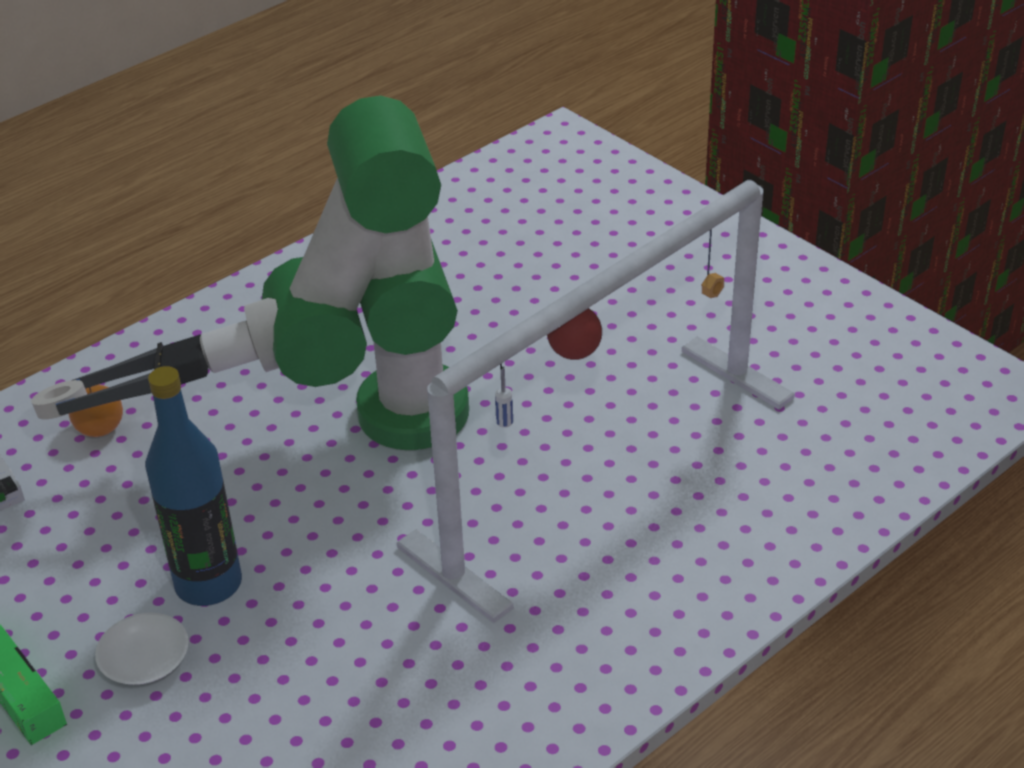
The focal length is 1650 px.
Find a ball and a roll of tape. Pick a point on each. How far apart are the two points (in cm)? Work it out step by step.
Ball: at (577, 336), depth: about 174.9 cm
Roll of tape: at (55, 397), depth: about 187.8 cm
Gap in the image plane: about 59.2 cm
Depth gap = 187.8 - 174.9 = 12.9 cm
Total distance = sqrt(gap in the image plane^2 + depth gap^2) = sqrt(59.2^2 + 12.9^2) = 60.6 cm
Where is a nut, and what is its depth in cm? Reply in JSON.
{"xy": [712, 285], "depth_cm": 191.2}
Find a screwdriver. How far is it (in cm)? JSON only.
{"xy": [503, 404], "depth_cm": 173.5}
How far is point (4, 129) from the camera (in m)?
4.307
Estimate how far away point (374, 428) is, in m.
1.990
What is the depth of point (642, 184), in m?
2.413
